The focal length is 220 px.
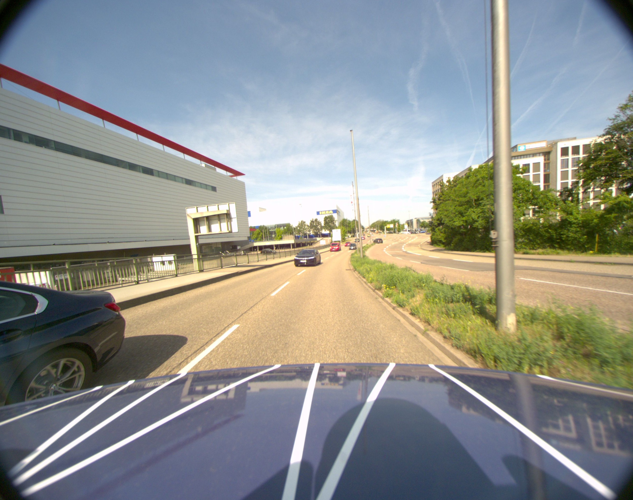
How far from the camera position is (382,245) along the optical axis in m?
61.1

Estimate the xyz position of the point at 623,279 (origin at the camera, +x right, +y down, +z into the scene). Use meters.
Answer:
(10.92, 0.98, 7.93)

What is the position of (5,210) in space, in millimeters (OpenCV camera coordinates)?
(-41280, -5607, 29442)

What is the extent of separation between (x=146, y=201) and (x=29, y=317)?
2310 inches

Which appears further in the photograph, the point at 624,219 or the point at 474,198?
the point at 474,198

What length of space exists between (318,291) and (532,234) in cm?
2283

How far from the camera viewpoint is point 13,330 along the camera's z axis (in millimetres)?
2002

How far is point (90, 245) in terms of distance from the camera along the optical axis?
3409 centimetres

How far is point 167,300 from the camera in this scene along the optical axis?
7586 millimetres

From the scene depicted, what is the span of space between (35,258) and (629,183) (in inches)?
3230

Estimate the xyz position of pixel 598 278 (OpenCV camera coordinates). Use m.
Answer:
(10.54, 0.97, 8.35)

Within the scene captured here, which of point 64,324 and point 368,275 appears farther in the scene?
point 368,275

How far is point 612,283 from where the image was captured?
7375 millimetres

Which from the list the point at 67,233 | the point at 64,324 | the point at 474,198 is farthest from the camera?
the point at 67,233

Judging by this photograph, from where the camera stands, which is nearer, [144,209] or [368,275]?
[368,275]

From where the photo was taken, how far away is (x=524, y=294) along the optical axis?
20.5ft

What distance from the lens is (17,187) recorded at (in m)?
30.5

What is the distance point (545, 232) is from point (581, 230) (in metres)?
2.06

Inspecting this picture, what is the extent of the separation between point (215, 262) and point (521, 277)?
1766cm

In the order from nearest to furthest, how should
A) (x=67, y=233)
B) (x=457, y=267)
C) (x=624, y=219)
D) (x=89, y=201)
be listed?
(x=457, y=267) → (x=624, y=219) → (x=67, y=233) → (x=89, y=201)

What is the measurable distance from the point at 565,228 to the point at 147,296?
26540 mm

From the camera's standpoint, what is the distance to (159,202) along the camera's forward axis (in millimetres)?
51050

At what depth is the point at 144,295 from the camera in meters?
7.60
